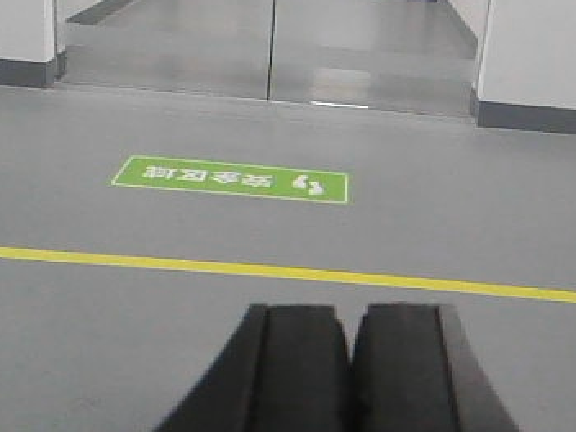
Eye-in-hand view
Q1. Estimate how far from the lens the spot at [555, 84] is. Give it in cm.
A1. Its depth is about 329.3 cm.

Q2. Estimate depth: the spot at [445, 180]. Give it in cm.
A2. Maybe 277.1 cm.

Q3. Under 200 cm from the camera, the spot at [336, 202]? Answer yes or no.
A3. No

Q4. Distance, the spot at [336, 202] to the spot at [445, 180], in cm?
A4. Around 47.0 cm.

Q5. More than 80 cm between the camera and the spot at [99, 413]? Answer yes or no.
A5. Yes

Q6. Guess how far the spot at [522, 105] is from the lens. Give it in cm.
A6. Maybe 333.3 cm.

